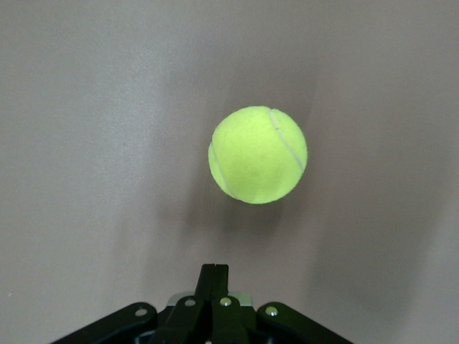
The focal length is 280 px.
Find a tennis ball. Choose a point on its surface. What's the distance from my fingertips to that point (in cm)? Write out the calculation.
Where the fingertips would meet: pixel (214, 280), depth ≈ 16.4 cm
Tennis ball: pixel (257, 148), depth ≈ 15.1 cm
Ahead = object depth − fingertip depth = 15.1 − 16.4 = -1.3 cm
Right of the fingertips ≈ 2.4 cm
Down from the fingertips ≈ -7.7 cm
Straight-line distance = √(ahead² + right² + down²) = √((-1.3)² + 2.4² + (-7.7)²) = 8.2 cm
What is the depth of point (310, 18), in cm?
19.4
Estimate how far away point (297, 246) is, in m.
0.22
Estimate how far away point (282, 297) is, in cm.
22.2
